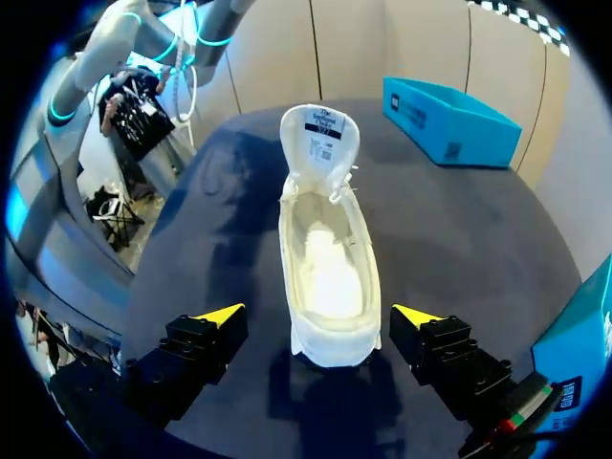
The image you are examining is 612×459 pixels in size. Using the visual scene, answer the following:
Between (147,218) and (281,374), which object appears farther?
(147,218)

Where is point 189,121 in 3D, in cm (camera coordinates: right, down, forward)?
(-111.2, -97.3, 125.9)

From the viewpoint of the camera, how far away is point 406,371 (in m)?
0.161

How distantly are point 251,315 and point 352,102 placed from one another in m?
0.822

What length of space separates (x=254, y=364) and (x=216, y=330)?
5.73 inches

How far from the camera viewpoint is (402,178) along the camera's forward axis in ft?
1.140

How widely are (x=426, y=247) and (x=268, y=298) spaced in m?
0.221

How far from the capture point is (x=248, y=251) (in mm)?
274

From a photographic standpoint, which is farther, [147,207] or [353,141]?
[147,207]

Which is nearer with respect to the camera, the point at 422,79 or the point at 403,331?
the point at 403,331

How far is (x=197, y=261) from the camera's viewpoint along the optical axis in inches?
10.62

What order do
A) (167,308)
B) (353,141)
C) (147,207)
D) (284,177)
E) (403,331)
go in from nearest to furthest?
(403,331) < (353,141) < (167,308) < (284,177) < (147,207)

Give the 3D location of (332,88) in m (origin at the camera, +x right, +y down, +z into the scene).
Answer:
(0.114, -1.304, 1.440)

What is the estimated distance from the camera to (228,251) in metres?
0.278

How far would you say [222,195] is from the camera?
36.4 centimetres

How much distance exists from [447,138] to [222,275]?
18.84 inches

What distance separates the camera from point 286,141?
0.165m

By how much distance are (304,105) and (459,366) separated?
0.198m

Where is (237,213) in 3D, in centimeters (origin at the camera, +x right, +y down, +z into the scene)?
(-14.0, -3.7, 32.5)

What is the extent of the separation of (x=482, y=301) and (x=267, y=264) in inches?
11.67

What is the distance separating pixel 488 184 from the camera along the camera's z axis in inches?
12.94

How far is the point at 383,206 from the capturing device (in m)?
0.306

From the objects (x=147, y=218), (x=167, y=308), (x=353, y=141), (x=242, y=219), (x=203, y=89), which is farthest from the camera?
(x=147, y=218)
